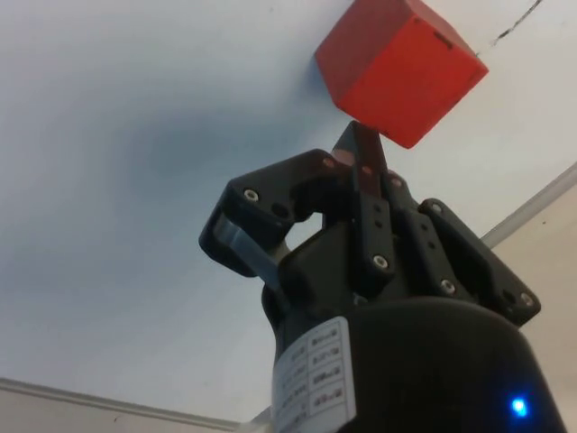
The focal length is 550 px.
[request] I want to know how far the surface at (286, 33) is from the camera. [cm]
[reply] About 27.2 cm.
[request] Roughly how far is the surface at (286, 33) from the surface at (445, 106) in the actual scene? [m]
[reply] About 0.091 m.
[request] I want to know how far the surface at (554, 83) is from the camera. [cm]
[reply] About 31.8 cm.
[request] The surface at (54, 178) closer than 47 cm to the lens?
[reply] Yes.
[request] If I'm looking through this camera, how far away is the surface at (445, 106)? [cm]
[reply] About 23.1 cm.
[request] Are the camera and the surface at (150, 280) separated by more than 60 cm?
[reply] No.
